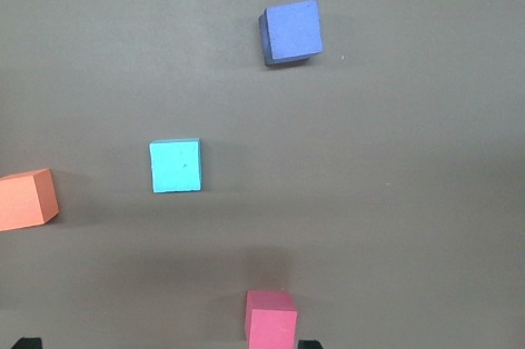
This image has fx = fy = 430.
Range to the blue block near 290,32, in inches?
19 inches
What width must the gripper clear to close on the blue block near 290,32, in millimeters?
67 millimeters
